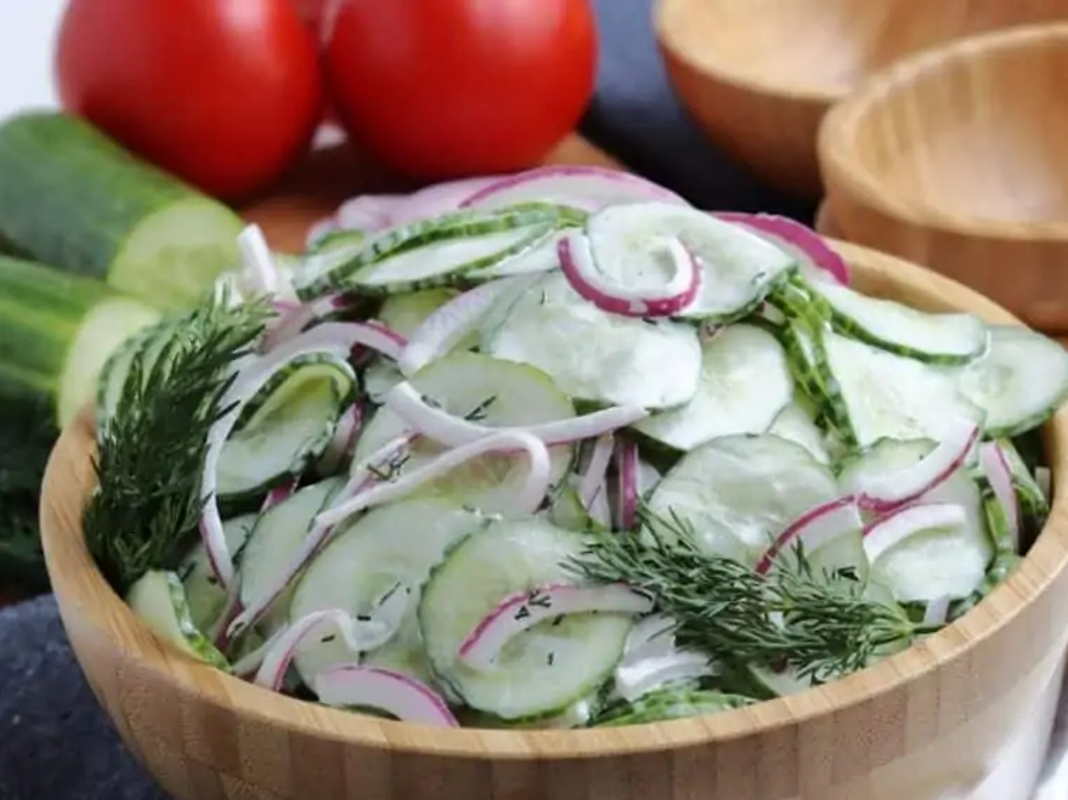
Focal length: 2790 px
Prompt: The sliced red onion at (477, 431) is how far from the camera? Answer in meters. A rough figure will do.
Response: 0.53

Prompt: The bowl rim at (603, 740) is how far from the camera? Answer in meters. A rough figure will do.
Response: 0.48

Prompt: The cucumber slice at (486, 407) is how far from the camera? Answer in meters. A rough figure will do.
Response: 0.54

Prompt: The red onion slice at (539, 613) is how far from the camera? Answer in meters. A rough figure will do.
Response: 0.51

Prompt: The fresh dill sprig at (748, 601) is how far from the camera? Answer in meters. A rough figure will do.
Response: 0.51

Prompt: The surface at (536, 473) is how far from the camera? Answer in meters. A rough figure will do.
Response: 0.53

